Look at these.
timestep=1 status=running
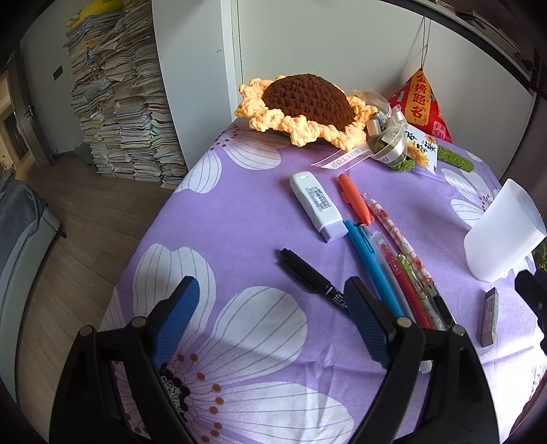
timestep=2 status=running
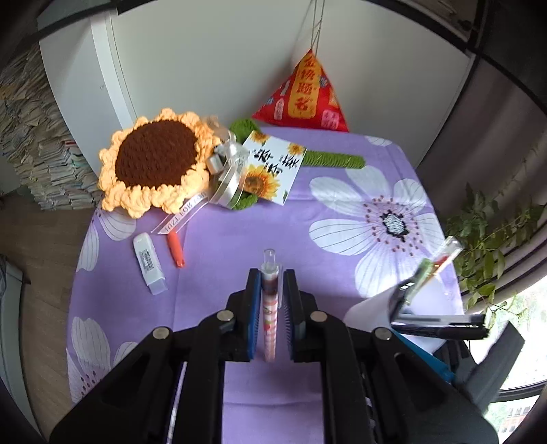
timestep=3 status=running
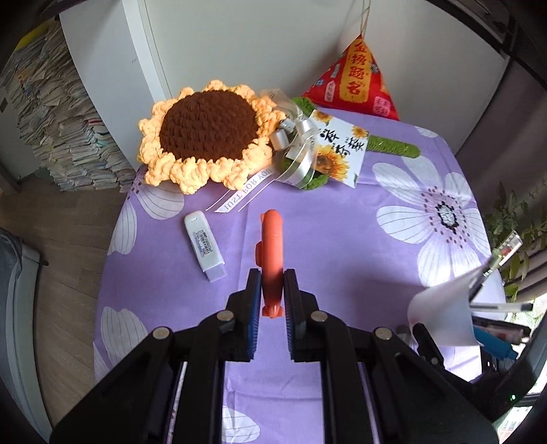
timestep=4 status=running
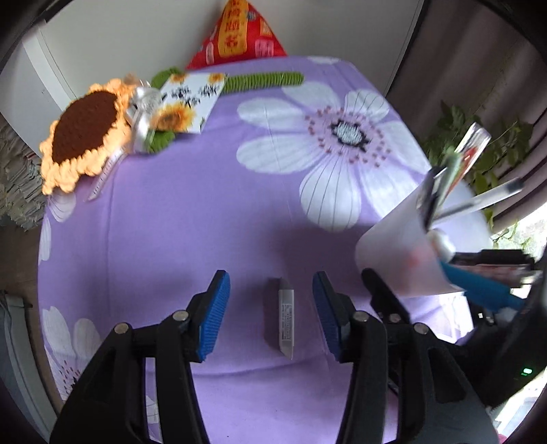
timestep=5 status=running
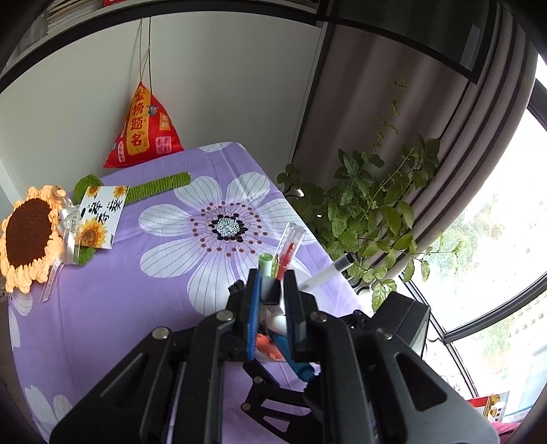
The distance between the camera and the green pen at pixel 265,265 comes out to 12.3 cm.
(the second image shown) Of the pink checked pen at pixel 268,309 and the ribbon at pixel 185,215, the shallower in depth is the pink checked pen.
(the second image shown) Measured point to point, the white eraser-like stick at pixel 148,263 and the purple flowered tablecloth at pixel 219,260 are 8.4 cm apart.
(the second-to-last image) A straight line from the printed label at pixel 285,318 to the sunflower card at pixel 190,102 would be 24.2 cm long.
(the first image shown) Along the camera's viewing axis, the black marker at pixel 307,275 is 14.8 cm out.
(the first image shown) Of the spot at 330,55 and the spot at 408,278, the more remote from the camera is the spot at 330,55.
